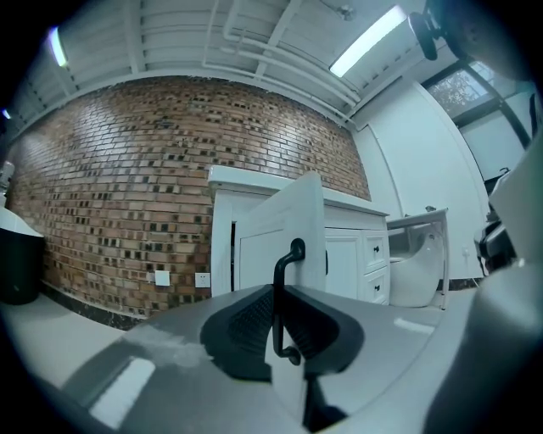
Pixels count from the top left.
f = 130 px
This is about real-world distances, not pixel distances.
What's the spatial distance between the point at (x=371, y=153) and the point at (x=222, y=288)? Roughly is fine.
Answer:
Just about 93 inches.
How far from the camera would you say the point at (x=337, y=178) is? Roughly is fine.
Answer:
Roughly 48 inches.
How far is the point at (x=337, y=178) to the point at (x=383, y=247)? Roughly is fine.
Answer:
It's about 33 inches.
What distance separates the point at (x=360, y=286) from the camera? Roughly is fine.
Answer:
Maybe 19 inches.
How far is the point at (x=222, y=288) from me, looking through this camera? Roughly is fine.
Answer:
It's about 12 inches away.
